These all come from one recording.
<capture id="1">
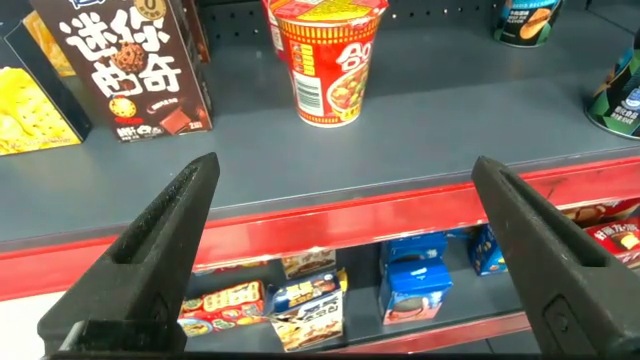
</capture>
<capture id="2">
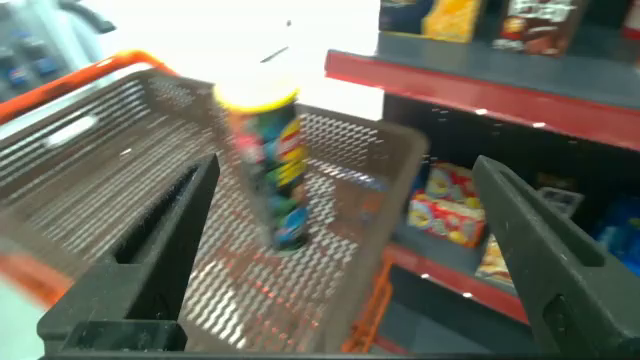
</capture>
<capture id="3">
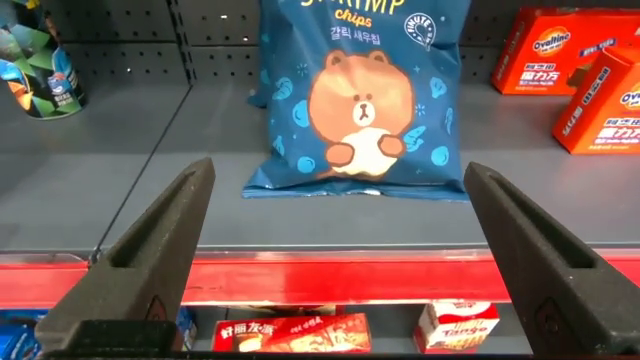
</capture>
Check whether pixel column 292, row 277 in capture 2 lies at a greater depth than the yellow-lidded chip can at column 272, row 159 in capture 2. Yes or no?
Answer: Yes.
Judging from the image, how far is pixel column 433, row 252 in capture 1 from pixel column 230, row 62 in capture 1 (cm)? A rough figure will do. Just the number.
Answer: 41
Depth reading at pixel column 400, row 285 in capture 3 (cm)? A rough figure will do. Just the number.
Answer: 26
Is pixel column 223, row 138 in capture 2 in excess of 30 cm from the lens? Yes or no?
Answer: Yes.
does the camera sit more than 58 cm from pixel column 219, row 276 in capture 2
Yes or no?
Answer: No.
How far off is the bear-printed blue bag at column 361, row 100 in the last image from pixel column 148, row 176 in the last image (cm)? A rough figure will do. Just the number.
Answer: 21
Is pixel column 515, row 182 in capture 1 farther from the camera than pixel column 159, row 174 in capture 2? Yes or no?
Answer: No.
